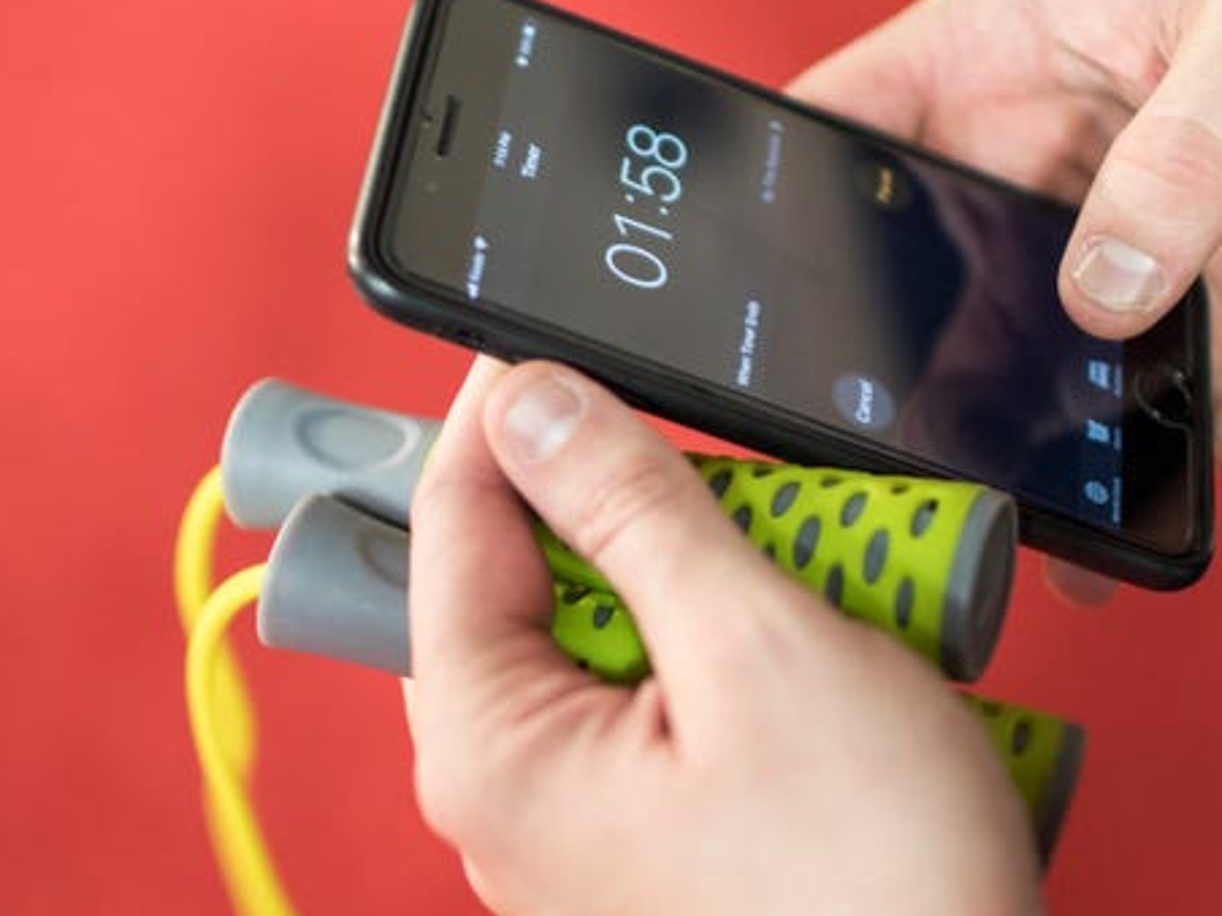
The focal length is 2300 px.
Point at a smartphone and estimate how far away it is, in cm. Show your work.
Pixel: (776, 280)
Opposite edges: (386, 109), (1207, 467)
Size in pixels = √((1207 − 386)² + (467 − 109)²) = 896 px
True size ≈ 13.7 cm
Depth = focal length × true size / size in pixels = 2300 × 13.7 / 896 = 35.2 cm
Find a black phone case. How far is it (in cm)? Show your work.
Pixel: (705, 399)
Opposite edges: (372, 172), (1209, 546)
Size in pixels = √((1209 − 372)² + (546 − 172)²) = 917 px
True size ≈ 13.3 cm
Depth = focal length × true size / size in pixels = 2300 × 13.3 / 917 = 33.4 cm
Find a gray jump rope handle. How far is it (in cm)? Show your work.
Pixel: (367, 624)
Opposite edges: (269, 567), (1074, 771)
Size in pixels = √((1074 − 269)² + (771 − 567)²) = 830 px
True size ≈ 11.3 cm
Depth = focal length × true size / size in pixels = 2300 × 11.3 / 830 = 31.3 cm
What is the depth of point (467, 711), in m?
0.28
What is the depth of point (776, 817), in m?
0.26
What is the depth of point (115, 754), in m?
0.48
